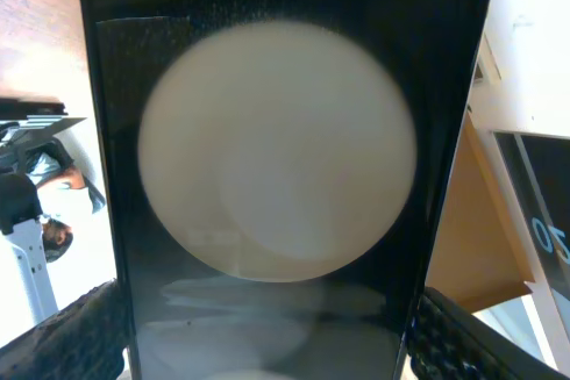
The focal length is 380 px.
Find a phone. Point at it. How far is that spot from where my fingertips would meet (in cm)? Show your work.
Where the fingertips would meet: pixel (271, 304), depth ≈ 9.5 cm
Phone: pixel (275, 171), depth ≈ 7.8 cm
Ahead = object depth − fingertip depth = 7.8 − 9.5 = -1.7 cm
Right of the fingertips ≈ 0.1 cm
Down from the fingertips ≈ -3.4 cm
Straight-line distance = √(ahead² + right² + down²) = √((-1.7)² + 0.1² + (-3.4)²) = 3.8 cm
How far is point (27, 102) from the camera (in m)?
0.577
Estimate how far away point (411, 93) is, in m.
0.074
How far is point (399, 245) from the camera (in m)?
0.085
